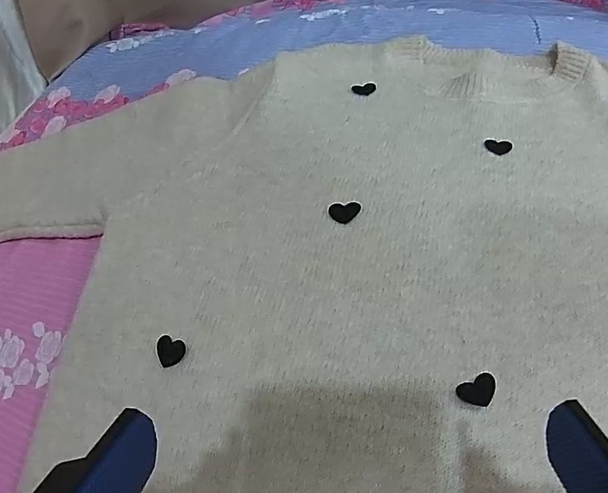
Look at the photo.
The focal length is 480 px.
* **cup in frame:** NO
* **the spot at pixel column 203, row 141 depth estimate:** 39.8cm
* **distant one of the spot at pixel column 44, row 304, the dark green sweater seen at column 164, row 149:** not found
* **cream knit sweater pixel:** column 428, row 292
